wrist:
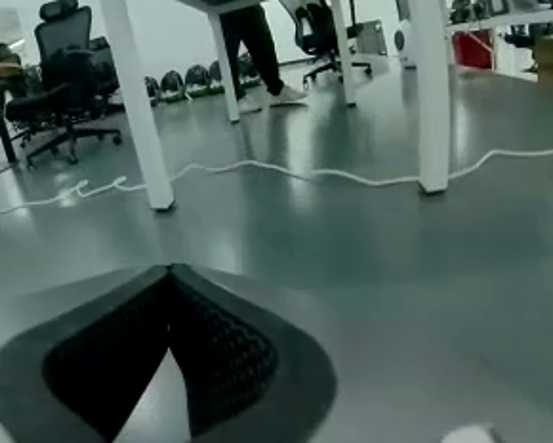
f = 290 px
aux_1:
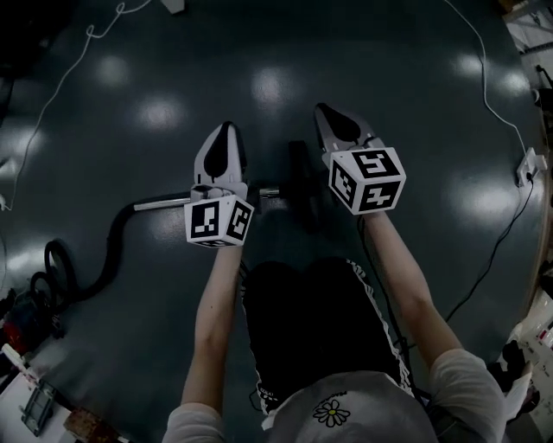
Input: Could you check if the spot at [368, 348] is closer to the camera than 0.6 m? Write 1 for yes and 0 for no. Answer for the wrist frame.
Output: 1
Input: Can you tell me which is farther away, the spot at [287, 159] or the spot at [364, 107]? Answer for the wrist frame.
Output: spot at [364, 107]
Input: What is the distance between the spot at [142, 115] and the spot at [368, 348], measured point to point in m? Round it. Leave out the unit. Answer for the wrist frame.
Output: 0.66
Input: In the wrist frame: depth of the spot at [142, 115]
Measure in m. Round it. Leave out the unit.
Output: 0.63
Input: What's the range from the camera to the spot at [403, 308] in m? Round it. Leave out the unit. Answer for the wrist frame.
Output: 0.45
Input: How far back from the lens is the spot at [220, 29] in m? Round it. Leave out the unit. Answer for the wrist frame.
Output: 1.41
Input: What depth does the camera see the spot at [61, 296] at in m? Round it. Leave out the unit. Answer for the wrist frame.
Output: 0.49
